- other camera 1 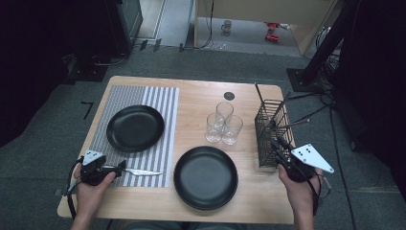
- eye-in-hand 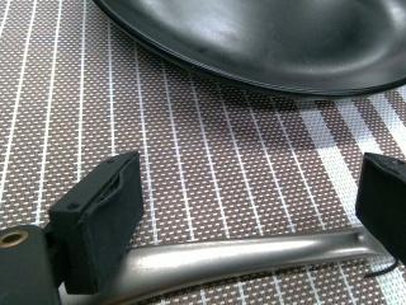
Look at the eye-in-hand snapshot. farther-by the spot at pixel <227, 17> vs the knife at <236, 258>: 7.3 cm
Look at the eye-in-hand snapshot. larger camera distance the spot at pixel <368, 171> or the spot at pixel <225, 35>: The spot at pixel <225, 35>
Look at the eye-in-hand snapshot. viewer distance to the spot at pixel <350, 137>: 13.0 cm
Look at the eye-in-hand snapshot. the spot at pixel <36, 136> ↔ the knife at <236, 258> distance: 9.2 cm
